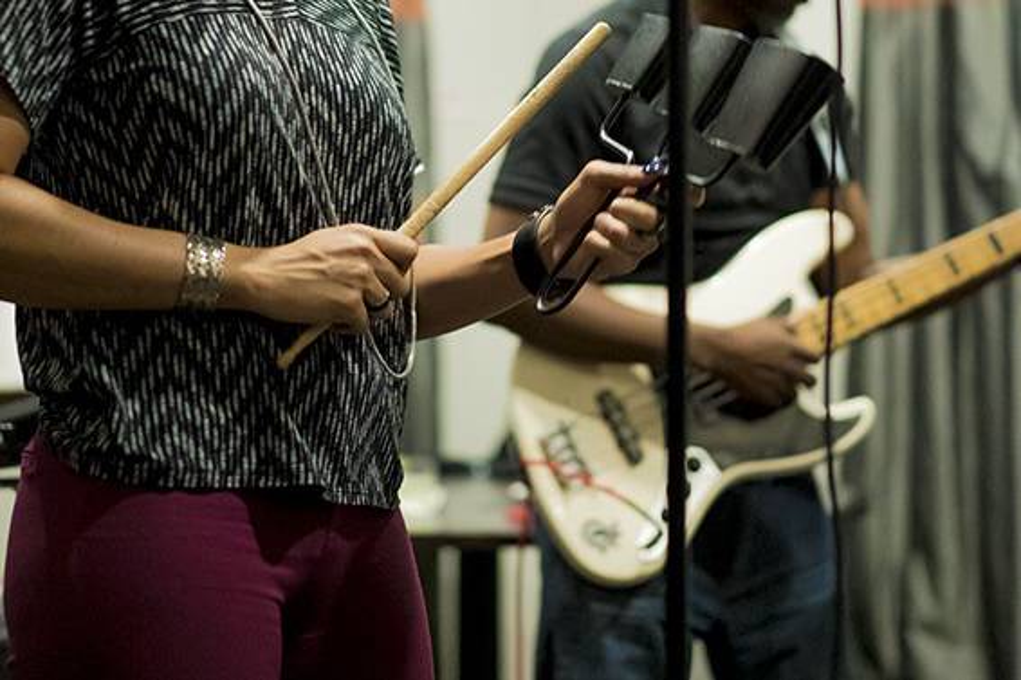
The point at (982, 437) lies at roughly 3.81 m from the camera.
The 3D distance between the drumstick seen at (482, 156) and the black wristband seen at (531, 253) comes to 0.12 m.
The nearer to the camera, of the black wristband and the guitar body, is the black wristband.
Comparing how far the silver bracelet seen at (202, 273) and the point at (1002, 85) are from the camera, the nearer is the silver bracelet seen at (202, 273).
Seen from the camera, the drumstick seen at (482, 156) lies at a depth of 2.06 m.
